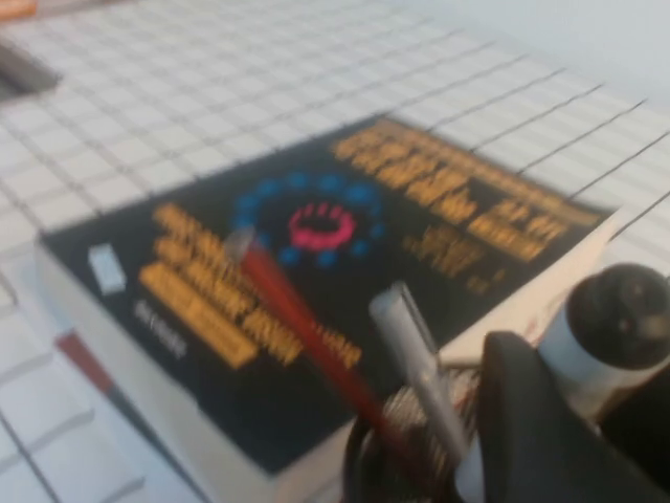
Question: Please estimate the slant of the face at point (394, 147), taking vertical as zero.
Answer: Around 88 deg.

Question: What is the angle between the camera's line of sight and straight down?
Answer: Around 53 deg.

